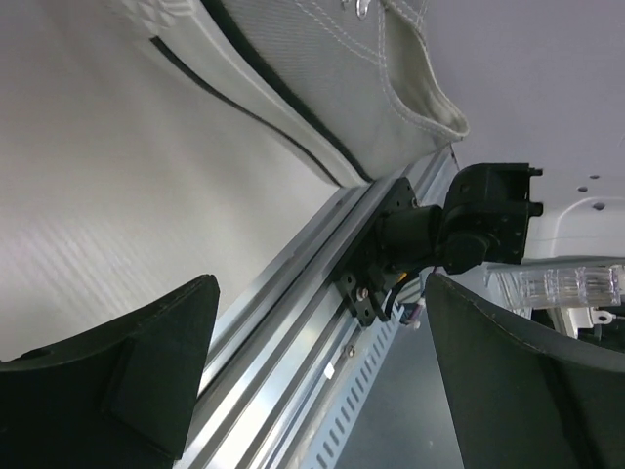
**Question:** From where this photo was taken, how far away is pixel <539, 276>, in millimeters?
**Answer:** 734 millimeters

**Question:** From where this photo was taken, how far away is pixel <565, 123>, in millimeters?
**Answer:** 547 millimeters

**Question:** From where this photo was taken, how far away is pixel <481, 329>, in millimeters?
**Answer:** 96 millimeters

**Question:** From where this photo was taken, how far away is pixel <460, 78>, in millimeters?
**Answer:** 579 millimeters

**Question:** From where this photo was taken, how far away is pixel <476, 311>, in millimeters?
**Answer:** 102 millimeters

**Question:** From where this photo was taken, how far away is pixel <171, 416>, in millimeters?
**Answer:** 105 millimeters

